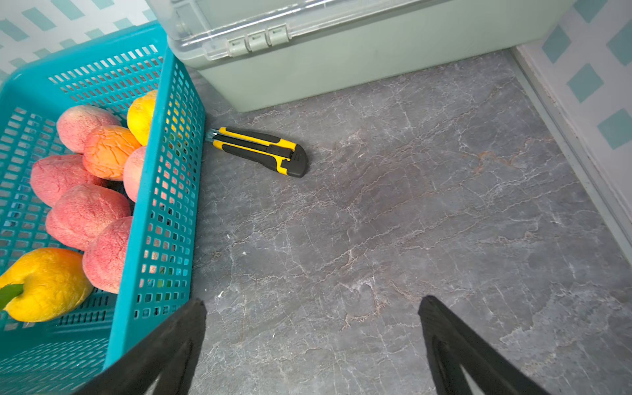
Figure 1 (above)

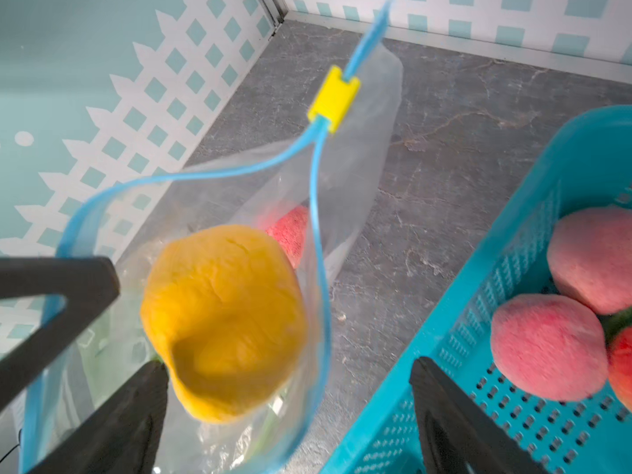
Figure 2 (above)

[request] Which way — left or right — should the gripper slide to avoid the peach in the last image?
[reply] Left.
